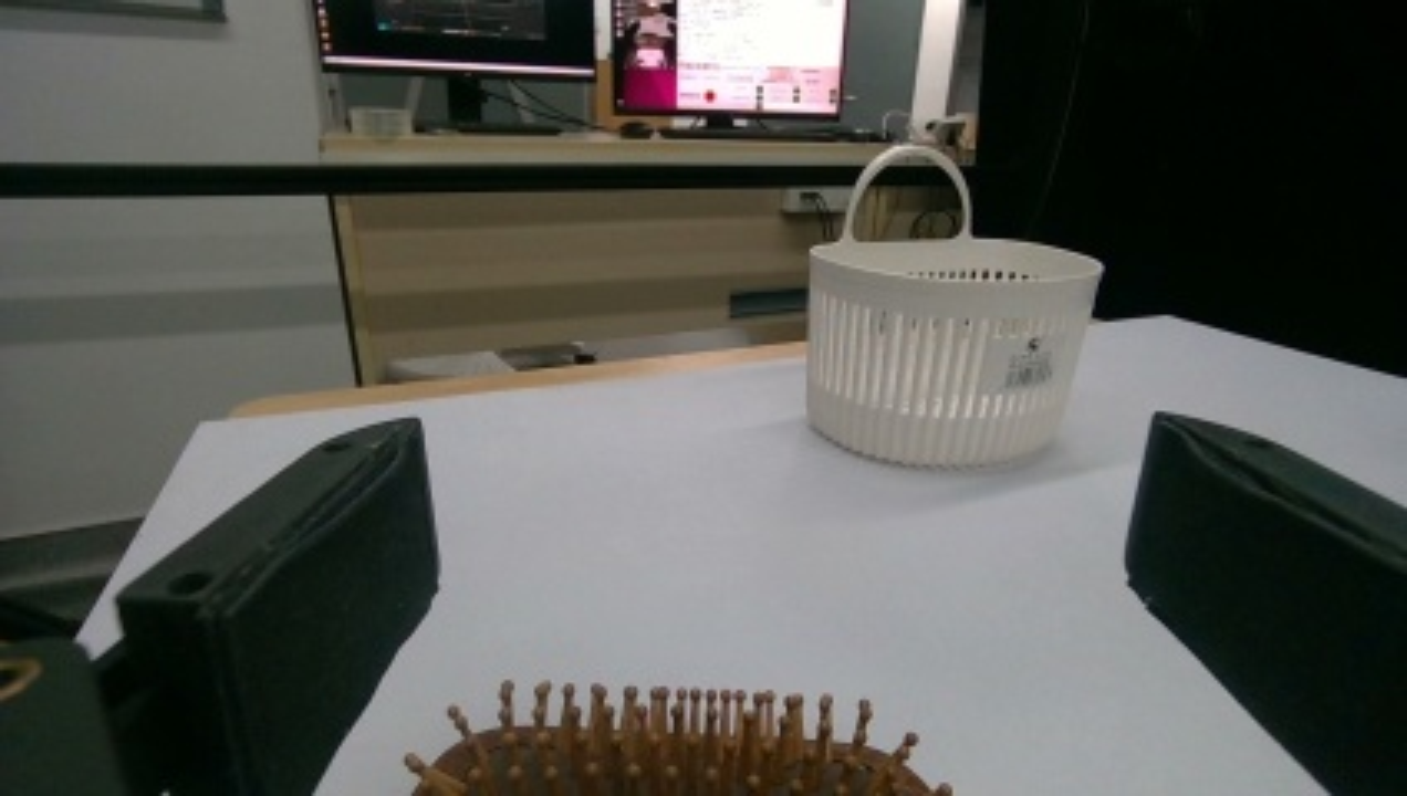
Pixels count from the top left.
Grasp planning: width of the basket?
[1] 148.8 cm
[2] 31.0 cm
[3] 14.1 cm
[4] 67.9 cm
Answer: 3
Give me the depth of the basket.
[1] 17.6 cm
[2] 33.8 cm
Answer: 2
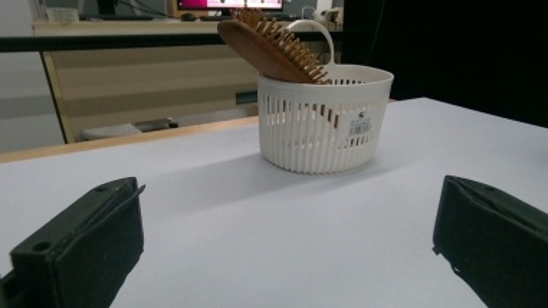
Grasp planning: width of the brown wooden hairbrush?
[1] 2.3 cm
[2] 8.8 cm
[3] 4.5 cm
[4] 17.0 cm
Answer: 3
Give me the depth of the basket.
[1] 31.5 cm
[2] 14.4 cm
[3] 21.3 cm
[4] 9.7 cm
Answer: 1
